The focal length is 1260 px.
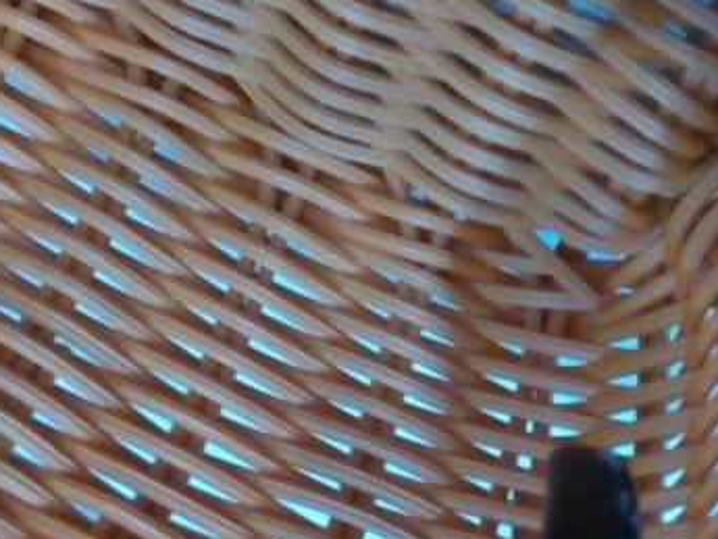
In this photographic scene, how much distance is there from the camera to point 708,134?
18.4cm

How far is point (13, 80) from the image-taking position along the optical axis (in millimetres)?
221

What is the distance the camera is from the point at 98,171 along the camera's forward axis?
0.219 meters

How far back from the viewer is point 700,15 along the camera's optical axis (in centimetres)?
17.1

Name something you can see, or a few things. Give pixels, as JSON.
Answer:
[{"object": "orange weave", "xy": [309, 98]}]

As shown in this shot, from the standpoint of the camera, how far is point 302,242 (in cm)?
21.6

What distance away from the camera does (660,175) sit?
0.191m

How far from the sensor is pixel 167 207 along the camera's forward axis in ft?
0.715

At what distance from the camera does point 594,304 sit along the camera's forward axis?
0.206 m

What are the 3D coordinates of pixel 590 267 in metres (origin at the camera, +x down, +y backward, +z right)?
(0.000, -0.206, 0.038)
